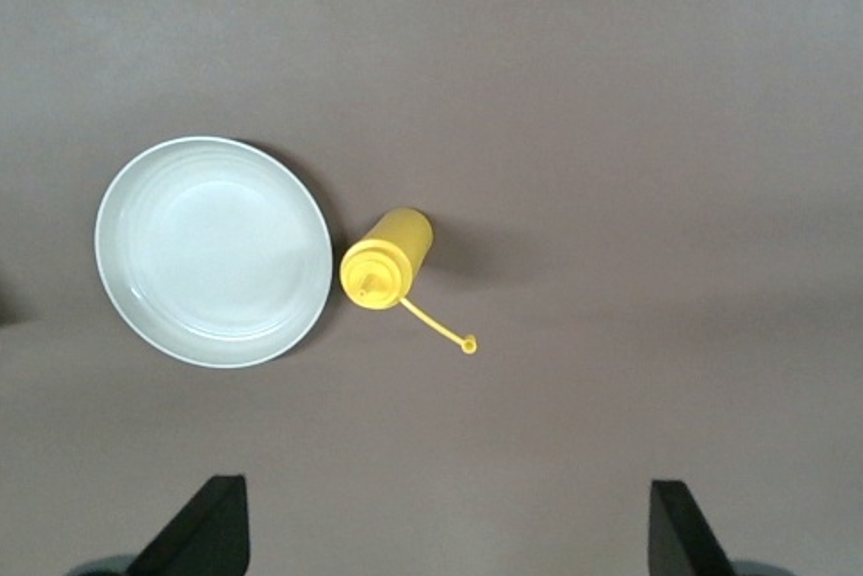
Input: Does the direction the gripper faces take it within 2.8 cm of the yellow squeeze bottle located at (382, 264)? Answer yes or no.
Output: no
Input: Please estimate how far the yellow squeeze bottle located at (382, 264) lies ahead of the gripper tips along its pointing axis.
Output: 27 cm
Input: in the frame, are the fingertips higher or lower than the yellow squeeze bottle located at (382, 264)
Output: lower
